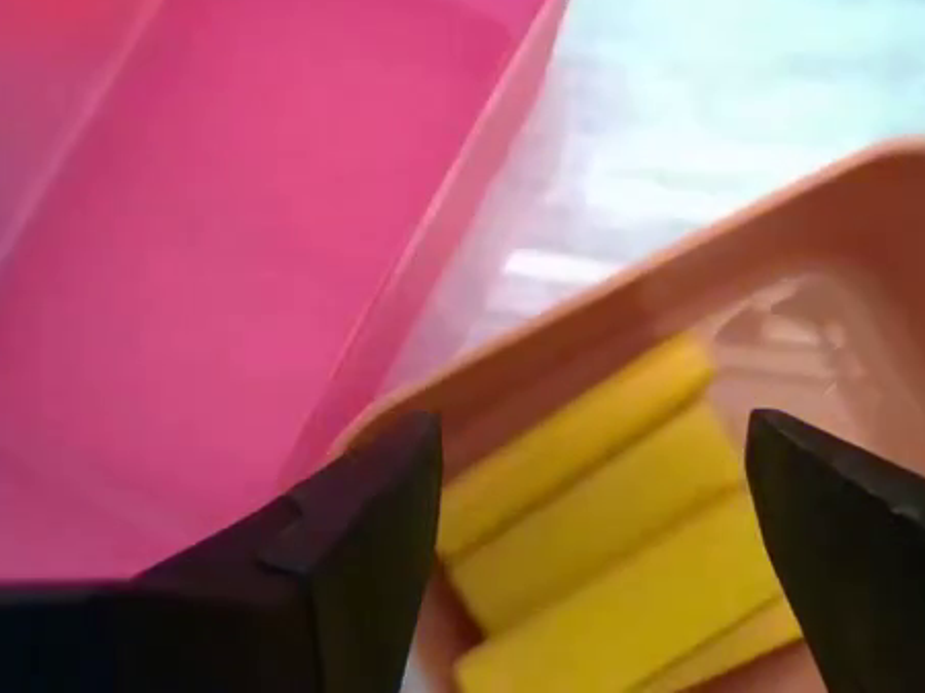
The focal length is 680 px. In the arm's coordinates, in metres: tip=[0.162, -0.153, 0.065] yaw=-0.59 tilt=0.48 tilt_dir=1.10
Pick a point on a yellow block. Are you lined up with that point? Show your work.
Yellow block: at (619, 408)
Going straight down, the gripper lands at: (596, 429)
Error right in the image ≈ 0.006 m
Error up in the image ≈ 0.005 m
Image right, in the arm's axes = (cos(yaw), sin(yaw)) = (cos(-0.59), sin(-0.59)) = (0.831, -0.556)
Image up, in the arm's axes = (-sin(yaw), cos(yaw)) = (0.556, 0.831)
Move = error right × image right + error up × image up = 0.006 × (0.831, -0.556) + 0.005 × (0.556, 0.831) = (0.008, 0.001) m
Target = tip + move = (0.162, -0.153) + (0.008, 0.001) = (0.170, -0.152) m
Length of the move = √(0.008² + 0.001²) = 0.008 m
Lined up (within 0.02 m)? 0.008 < 0.02, so yes
